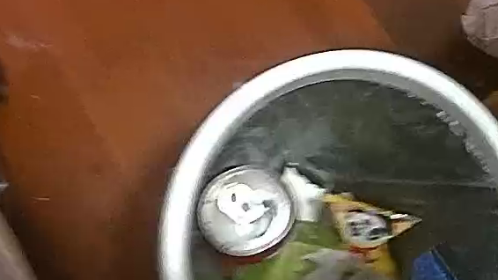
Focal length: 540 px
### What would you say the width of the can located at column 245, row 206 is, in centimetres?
6

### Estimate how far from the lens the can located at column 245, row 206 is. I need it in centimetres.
32

